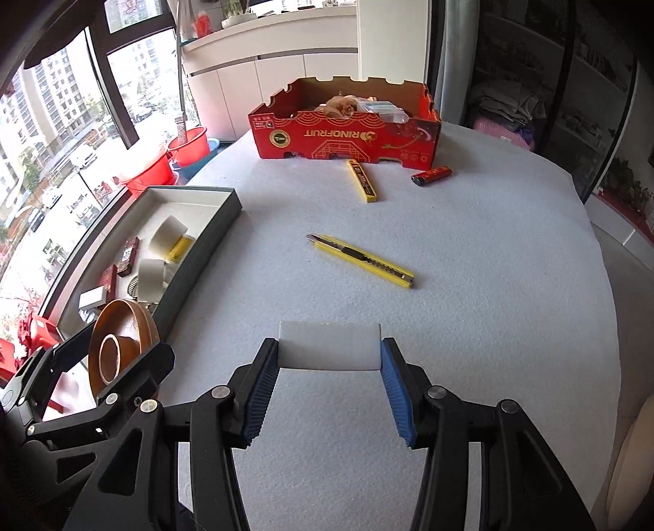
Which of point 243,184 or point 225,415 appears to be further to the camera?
point 243,184

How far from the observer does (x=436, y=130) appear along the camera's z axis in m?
0.28

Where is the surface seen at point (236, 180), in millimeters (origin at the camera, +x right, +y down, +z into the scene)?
(-150, -159, 365)

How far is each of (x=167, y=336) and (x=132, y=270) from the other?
5.37 inches

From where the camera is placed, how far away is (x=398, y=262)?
26.1 cm

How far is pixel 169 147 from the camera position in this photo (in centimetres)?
120.3

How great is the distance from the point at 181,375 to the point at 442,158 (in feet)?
1.59

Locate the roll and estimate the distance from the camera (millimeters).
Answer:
[123,327], 127 millimeters

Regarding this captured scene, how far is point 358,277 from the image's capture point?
0.832ft

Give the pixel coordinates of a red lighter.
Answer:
(431, 176)

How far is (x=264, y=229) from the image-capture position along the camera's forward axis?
300 millimetres

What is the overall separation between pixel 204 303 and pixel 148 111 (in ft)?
5.63

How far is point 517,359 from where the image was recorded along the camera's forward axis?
191mm

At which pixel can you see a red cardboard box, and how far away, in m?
(348, 139), 0.335 m

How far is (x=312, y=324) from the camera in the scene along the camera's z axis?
0.12 m

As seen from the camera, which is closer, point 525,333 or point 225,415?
point 225,415

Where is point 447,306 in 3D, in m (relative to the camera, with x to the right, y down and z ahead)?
(0.116, 0.027, 0.229)

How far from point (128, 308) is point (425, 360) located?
0.773 ft

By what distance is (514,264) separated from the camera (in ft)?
0.82

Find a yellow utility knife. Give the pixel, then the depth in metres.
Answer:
[362, 262], 0.254 metres

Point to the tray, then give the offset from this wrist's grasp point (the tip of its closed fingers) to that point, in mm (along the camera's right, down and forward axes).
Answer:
(204,253), offset (-147, -66, 138)

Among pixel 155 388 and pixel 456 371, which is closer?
pixel 155 388

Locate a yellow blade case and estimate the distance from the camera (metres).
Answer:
(362,180), 0.327 metres
